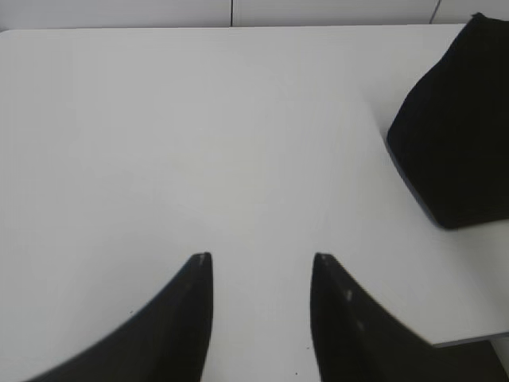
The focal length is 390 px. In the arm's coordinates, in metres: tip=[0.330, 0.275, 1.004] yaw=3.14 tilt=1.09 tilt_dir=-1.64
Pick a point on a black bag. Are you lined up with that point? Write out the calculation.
Black bag: at (461, 134)
Spot straight below the gripper: below the image
Error right in the image: about 0.206 m
Error up in the image: about 0.223 m
Image right, in the arm's axes = (cos(yaw), sin(yaw)) = (cos(3.14), sin(3.14)) = (-1.000, 0.002)
Image up, in the arm's axes = (-sin(yaw), cos(yaw)) = (-0.002, -1.000)
Move = error right * image right + error up * image up = 0.206 * (-1.000, 0.002) + 0.223 * (-0.002, -1.000) = (-0.206, -0.223) m
Target = tip + move = (0.330, 0.275) + (-0.206, -0.223) = (0.124, 0.052) m
Distance to move = sqrt((-0.206)^2 + (-0.223)^2) = 0.304 m
Lined up (within 0.02 m)? 0.304 >= 0.02, so no
